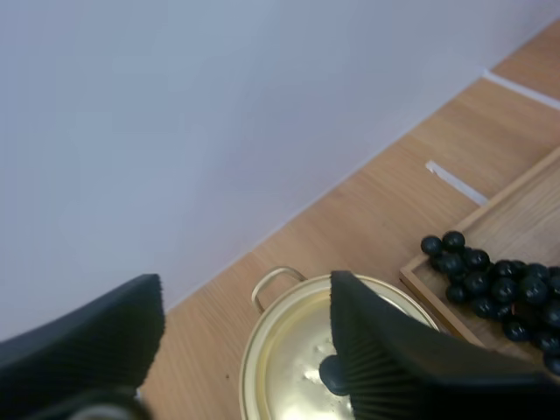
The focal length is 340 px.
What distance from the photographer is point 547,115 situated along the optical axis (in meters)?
0.412

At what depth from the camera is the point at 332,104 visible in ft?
1.188

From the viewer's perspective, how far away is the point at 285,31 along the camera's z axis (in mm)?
280

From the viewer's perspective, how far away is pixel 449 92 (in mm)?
462

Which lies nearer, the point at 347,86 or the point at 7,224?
the point at 7,224

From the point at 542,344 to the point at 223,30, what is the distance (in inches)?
13.52

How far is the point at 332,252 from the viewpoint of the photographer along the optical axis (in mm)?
408

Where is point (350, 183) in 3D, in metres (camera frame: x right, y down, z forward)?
(0.085, -0.034, 0.451)

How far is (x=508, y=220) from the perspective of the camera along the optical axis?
0.353 m

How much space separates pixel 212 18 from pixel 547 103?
0.420 meters

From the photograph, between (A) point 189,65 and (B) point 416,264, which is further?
(B) point 416,264

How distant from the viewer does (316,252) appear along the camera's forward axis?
0.415 metres

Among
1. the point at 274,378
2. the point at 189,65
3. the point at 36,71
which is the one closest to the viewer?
the point at 36,71

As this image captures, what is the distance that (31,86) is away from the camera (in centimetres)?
21.0

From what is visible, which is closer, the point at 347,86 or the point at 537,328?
the point at 537,328

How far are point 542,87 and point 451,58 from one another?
5.08 inches

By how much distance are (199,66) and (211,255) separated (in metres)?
0.225

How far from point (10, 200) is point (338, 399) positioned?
0.936 feet

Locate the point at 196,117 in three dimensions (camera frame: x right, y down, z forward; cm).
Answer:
(-7.6, -7.7, 28.6)

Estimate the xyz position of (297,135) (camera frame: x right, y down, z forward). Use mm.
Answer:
(12, -79, 363)

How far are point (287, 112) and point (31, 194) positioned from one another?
0.740 ft

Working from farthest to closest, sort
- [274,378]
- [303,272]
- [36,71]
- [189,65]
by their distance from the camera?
[303,272]
[274,378]
[189,65]
[36,71]

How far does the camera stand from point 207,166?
0.325 metres
